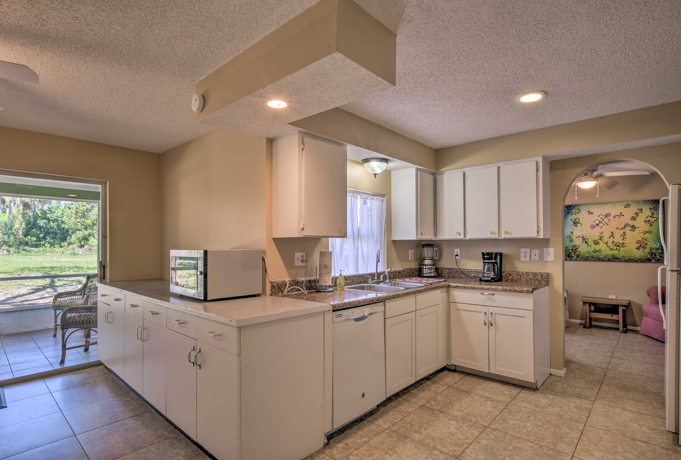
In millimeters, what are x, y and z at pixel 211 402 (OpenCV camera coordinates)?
(-720, 961, 1981)

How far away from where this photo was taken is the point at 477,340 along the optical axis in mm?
3371

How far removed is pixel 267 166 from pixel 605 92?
253 cm

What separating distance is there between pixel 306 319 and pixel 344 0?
1.66 m

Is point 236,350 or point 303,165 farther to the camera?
point 303,165

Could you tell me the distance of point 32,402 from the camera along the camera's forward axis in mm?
2807

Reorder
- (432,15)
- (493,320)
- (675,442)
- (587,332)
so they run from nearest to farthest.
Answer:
(432,15)
(675,442)
(493,320)
(587,332)

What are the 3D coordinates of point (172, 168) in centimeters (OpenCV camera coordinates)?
(-185, -68, 393)

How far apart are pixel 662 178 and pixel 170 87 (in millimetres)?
4297

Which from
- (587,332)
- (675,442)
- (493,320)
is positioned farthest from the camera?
(587,332)

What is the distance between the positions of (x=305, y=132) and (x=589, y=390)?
323cm

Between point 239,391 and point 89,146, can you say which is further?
point 89,146

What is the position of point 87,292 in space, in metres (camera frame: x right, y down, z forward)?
(-2.65, 0.66, 3.73)

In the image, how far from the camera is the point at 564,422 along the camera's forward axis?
99.6 inches

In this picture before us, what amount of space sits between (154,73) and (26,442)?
2.46 m

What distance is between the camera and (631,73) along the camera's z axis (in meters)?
2.26

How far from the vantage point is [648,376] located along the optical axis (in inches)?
133

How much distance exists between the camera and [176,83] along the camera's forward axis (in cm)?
233

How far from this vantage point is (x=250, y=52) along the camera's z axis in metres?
1.92

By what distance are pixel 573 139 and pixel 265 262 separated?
2917 millimetres

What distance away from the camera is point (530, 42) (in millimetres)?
1905

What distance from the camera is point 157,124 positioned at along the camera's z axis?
311cm

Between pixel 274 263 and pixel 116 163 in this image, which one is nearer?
pixel 274 263
